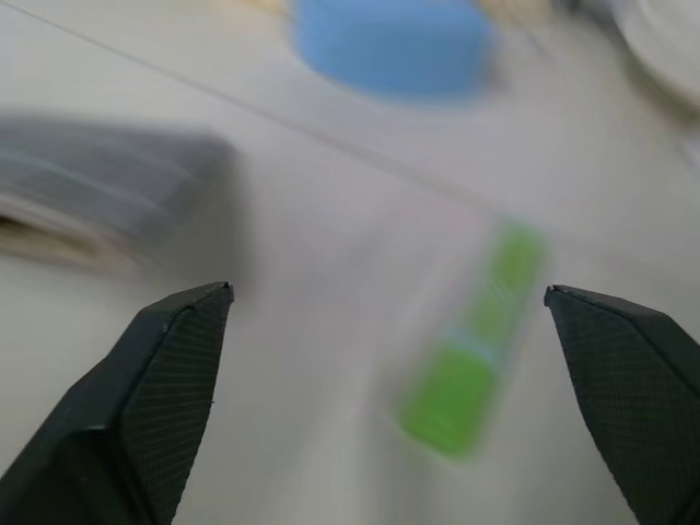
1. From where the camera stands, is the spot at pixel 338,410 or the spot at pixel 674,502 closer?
The spot at pixel 674,502
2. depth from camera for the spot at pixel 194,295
8.5 cm
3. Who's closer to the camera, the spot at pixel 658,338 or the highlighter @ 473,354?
The spot at pixel 658,338
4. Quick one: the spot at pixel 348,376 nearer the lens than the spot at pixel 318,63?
Yes
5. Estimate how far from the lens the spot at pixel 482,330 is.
17.1 cm
